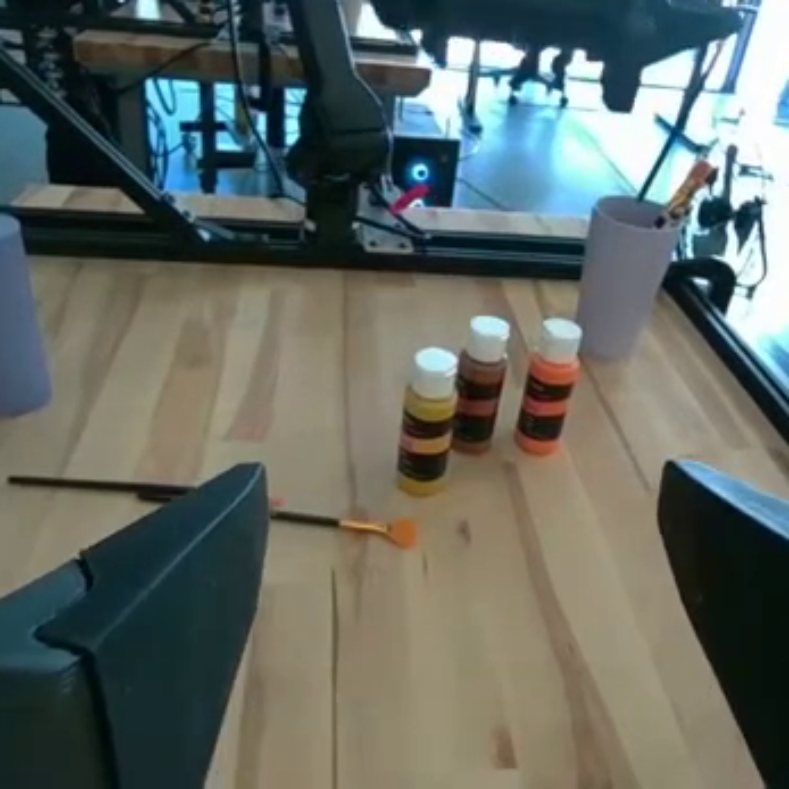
In the camera's view, which way, right or left, should the orange bottle at (555, 367) be pushed to move it away from the gripper?
right

For someone facing the lens head-on, which arm, right or left, could reach the orange bottle at (555, 367) without crossing their body?
left

